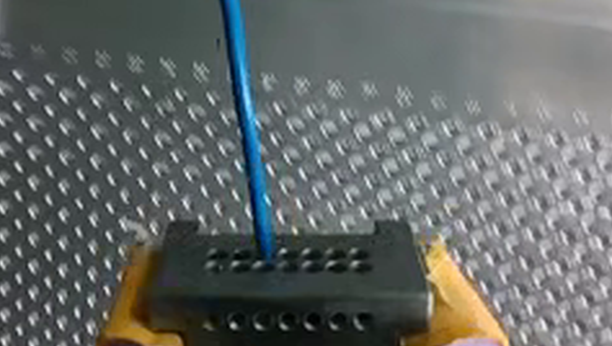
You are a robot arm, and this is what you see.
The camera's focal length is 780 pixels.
Prompt: Find the depth of pixel (422, 189).
A: 311 millimeters
B: 470 millimeters
Response: B

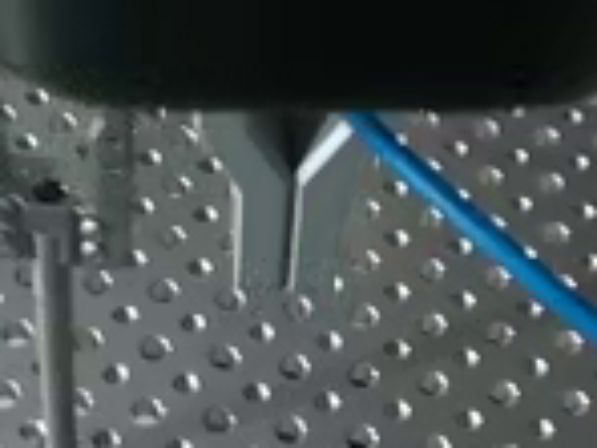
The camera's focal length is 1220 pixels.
Prompt: Find the depth of pixel (114, 195).
A: 135 millimeters
B: 223 millimeters
Response: B

